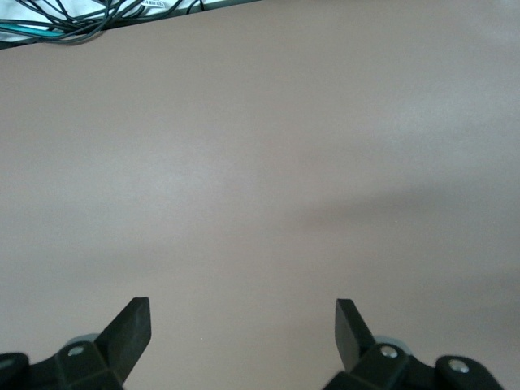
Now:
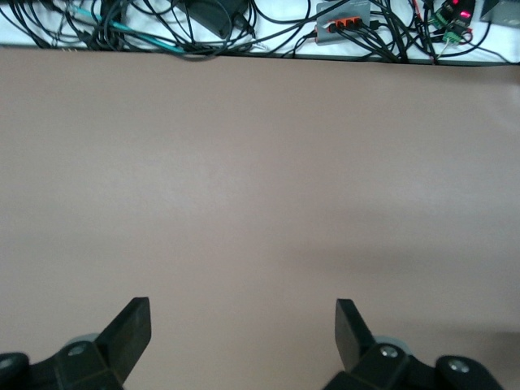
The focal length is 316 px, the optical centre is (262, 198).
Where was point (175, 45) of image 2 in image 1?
[49, 28]
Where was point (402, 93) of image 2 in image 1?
[353, 24]
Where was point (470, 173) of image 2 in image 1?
[461, 111]
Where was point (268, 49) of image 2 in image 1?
[167, 6]
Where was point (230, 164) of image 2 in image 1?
[155, 166]
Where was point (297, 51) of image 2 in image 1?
[204, 1]
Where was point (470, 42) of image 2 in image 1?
out of view
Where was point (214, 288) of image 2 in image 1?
[173, 315]
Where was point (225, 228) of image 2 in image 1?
[169, 244]
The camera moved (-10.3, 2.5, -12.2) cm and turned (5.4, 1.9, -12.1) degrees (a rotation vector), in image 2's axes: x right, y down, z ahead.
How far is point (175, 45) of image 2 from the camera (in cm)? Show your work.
Same point in image 1: (49, 28)
Lens distortion: small
With the camera's turn undone = (49, 28) rotated by (-5.4, -1.9, 12.1) degrees = (81, 22)
Shift in x = 81 - 175 = -94 px
Pixels from centre = 81 - 262 = -181 px
Depth = (focal length * move right - pixels from centre * move ahead) / shift = (316 * (-10.3) - (-181) * (-12.2)) / (-94) = (-3254.8 - 2208.2) / (-94) = -5463 / (-94) = 58.1 cm
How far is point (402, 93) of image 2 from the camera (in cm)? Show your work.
Same point in image 1: (353, 24)
Lens distortion: small
With the camera's turn undone = (353, 24) rotated by (-5.4, -1.9, 12.1) degrees = (368, 83)
Shift in x = 368 - 402 = -34 px
Pixels from centre = 368 - 262 = 106 px
Depth = (focal length * move right - pixels from centre * move ahead) / shift = (316 * (-10.3) - 106 * (-12.2)) / (-34) = (-3254.8 - (-1293.2)) / (-34) = -1961.6 / (-34) = 57.7 cm
